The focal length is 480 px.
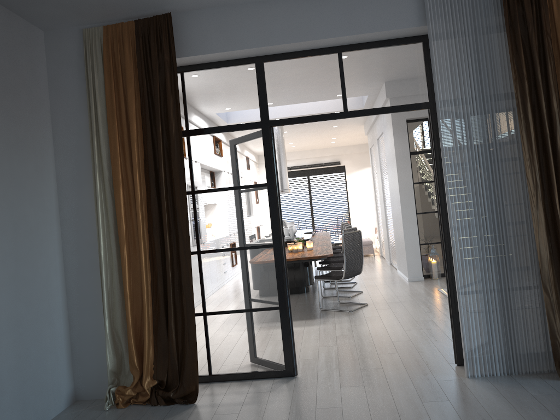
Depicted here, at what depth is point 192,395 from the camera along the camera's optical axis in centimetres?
370

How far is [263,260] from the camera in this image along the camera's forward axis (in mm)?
4072

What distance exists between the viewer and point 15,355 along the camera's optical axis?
3302 mm

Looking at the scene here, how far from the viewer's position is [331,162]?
16.4m

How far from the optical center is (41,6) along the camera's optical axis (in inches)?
142

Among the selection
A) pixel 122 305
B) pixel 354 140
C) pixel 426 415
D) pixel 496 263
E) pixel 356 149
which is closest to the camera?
pixel 426 415

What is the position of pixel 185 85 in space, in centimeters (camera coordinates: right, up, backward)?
(-81, 96, -416)

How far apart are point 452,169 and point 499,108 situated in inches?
22.9

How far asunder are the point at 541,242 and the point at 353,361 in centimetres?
184

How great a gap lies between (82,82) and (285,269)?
2.29 m

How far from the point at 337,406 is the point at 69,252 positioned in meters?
2.44

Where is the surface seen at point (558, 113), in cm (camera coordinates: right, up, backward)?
(204, 62, -356)

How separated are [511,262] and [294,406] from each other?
191 centimetres

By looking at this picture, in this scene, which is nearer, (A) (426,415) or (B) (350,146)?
(A) (426,415)

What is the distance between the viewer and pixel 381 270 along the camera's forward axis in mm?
9581

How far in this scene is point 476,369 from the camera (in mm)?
3644

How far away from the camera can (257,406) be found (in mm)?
3497

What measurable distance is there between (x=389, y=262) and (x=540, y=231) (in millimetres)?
7058

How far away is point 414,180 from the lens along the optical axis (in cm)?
825

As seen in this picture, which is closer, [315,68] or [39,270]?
[39,270]

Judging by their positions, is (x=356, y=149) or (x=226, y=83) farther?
(x=356, y=149)

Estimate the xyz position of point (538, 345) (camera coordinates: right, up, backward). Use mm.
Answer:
(1919, -1097, -3593)

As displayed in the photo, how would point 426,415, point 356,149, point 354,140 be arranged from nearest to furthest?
point 426,415 < point 354,140 < point 356,149
